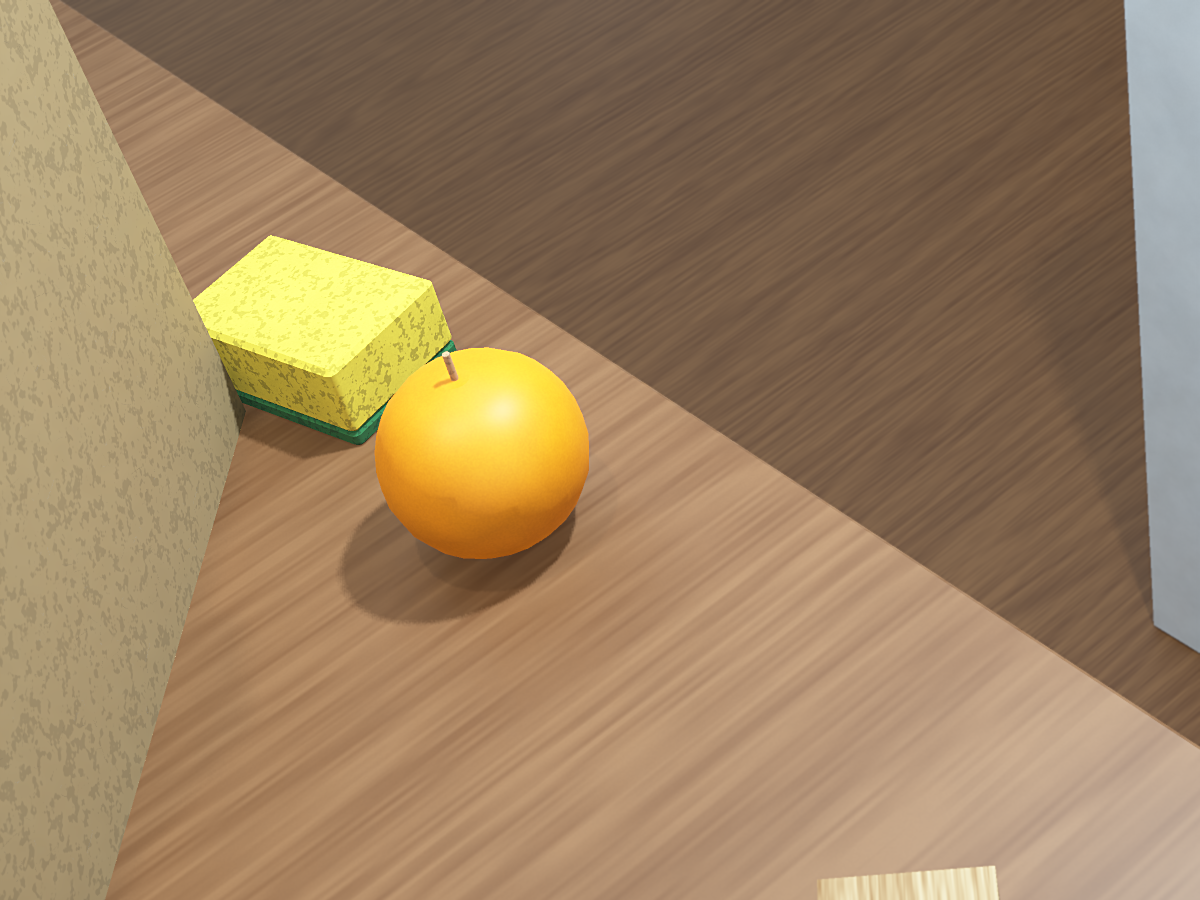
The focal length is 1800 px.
Is the distance from the camera to the sponge at pixel (321, 334) smaller than the distance from the camera to the point at (415, 225)? Reply YES or NO.
YES
From where this photo was taken, how far away is the point at (393, 425)? Roughly is fine. Don't use digits.
five hundred sixty-nine millimetres
Which object lies further away from the lens, the point at (302, 322) or the point at (518, 133)?
the point at (518, 133)
In this picture, how far from the camera is the point at (117, 846)? Roughly is fine. Don't use digits.
five hundred forty-one millimetres
Depth estimate for the point at (137, 362), please. Roughly is fine. Don't use digits.
six hundred three millimetres
How far does the point at (906, 128) lie from the point of view of this shot? Roughly is fine. Don't use digits.
two thousand two hundred six millimetres
